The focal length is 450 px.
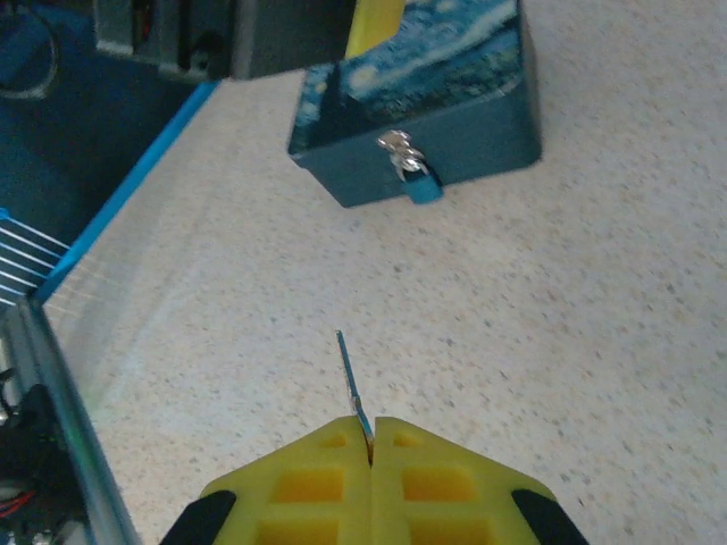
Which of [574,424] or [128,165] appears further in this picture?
[128,165]

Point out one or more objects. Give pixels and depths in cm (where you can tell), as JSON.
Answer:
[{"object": "tabletop", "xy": [568, 329], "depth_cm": 25.0}, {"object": "tin", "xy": [466, 125], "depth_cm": 28.0}, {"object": "key", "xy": [352, 380]}, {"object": "padlock", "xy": [416, 178], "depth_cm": 32.2}]

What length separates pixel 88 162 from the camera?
637 millimetres

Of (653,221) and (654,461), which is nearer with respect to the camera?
(654,461)

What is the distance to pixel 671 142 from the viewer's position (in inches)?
10.58

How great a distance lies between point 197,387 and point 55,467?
0.172 metres

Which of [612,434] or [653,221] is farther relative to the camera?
[653,221]

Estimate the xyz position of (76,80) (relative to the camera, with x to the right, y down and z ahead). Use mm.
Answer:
(-387, -265, 590)

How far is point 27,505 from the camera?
1.284ft

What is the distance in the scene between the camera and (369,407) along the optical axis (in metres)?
0.290

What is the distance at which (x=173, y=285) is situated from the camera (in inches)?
18.30

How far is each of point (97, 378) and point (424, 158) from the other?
1.310 ft

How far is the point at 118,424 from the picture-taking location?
0.407 meters

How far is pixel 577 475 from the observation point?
21.8cm

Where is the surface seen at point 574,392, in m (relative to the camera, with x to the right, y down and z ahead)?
(0.111, 0.061, 0.235)

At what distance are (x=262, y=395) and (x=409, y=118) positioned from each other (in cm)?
22.6

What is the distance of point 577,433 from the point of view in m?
0.226

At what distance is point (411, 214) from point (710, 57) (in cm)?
21.5
